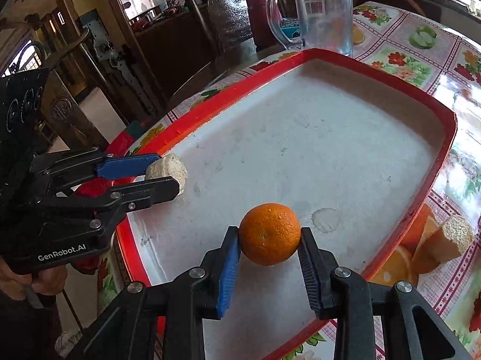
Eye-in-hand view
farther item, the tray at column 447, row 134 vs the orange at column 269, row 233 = The tray
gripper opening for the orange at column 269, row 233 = 3 centimetres
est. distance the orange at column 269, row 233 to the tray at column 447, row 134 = 19 centimetres
